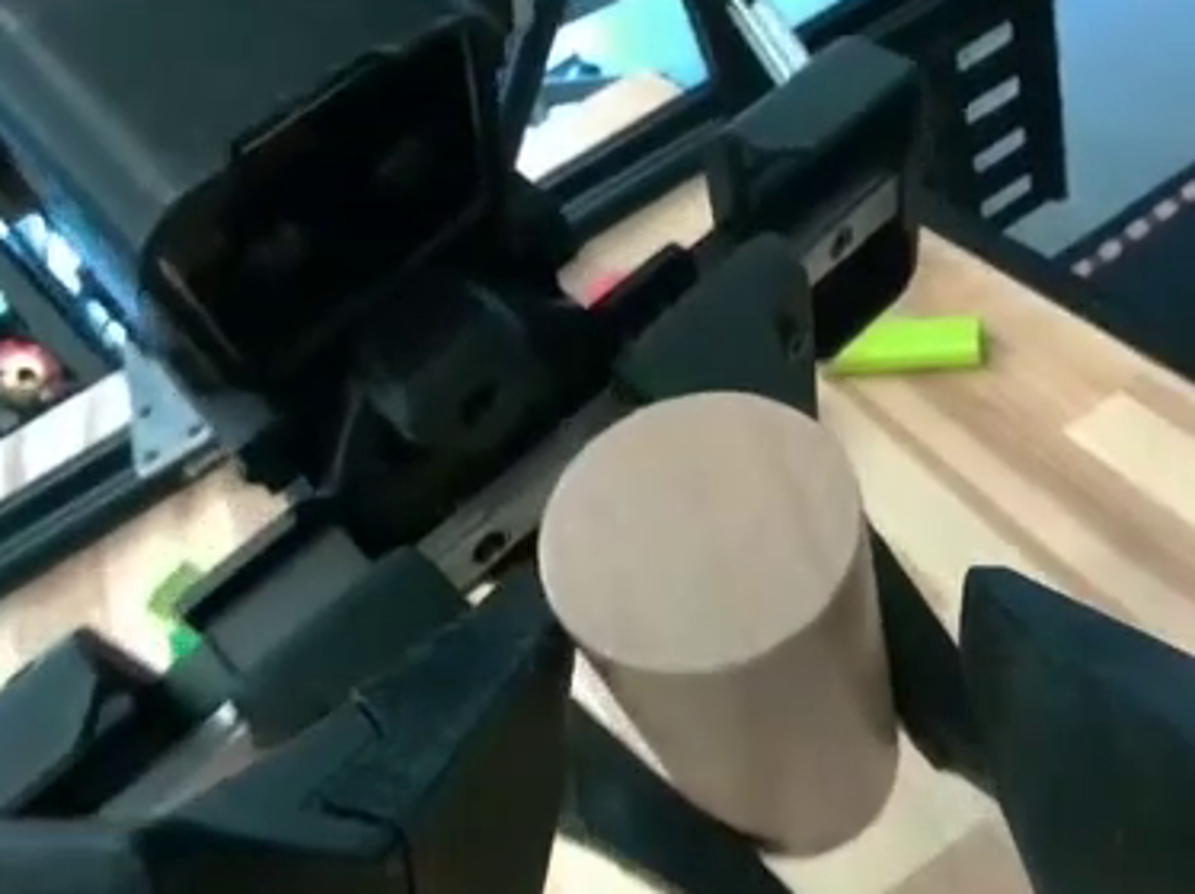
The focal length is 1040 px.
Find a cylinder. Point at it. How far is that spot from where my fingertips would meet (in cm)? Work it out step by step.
Where the fingertips would meet: pixel (767, 621), depth ~ 11.0 cm
Cylinder: pixel (723, 624), depth ~ 8.8 cm
Forward = object depth - fingertip depth = 8.8 - 11.0 = -2.2 cm
Right of the fingertips ~ -0.6 cm
Down from the fingertips ~ -0.4 cm
Total distance = sqrt(forward**2 + right**2 + down**2) = sqrt((-2.2)**2 + (-0.6)**2 + (-0.4)**2) = 2.3 cm
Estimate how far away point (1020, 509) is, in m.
0.410
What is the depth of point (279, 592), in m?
0.138
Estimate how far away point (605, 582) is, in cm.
9.3
